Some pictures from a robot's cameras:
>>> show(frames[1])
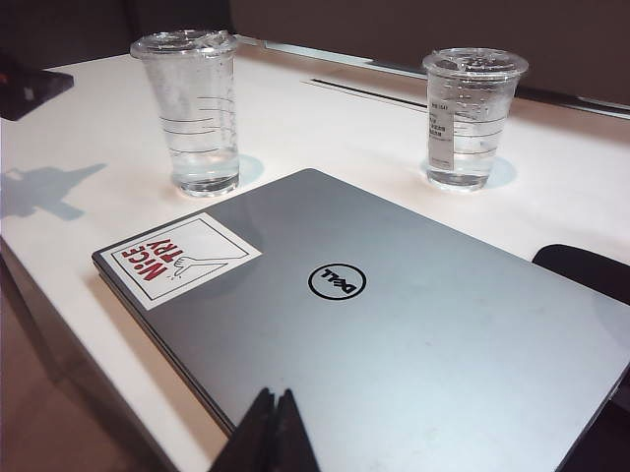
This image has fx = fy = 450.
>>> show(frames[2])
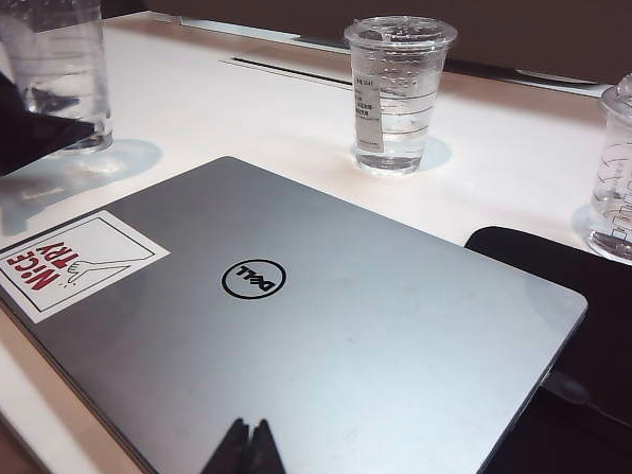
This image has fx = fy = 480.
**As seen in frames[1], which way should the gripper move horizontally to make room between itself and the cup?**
left

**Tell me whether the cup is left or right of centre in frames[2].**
left

